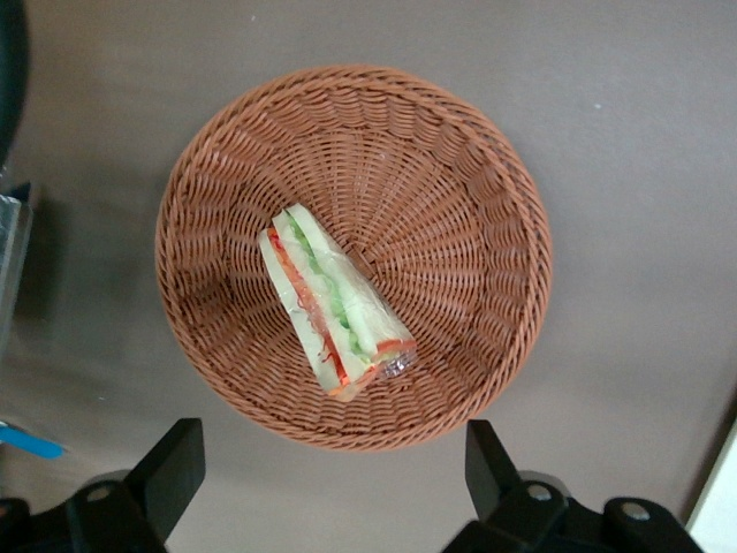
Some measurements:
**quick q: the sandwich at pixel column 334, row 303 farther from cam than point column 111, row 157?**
No

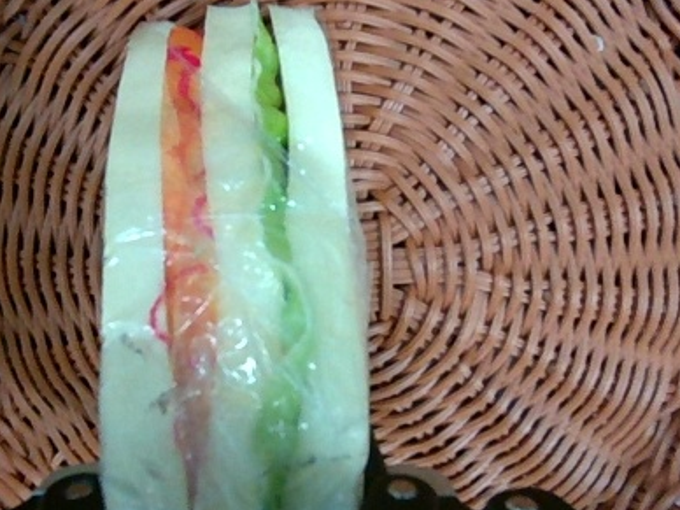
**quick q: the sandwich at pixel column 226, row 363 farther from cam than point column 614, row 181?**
No

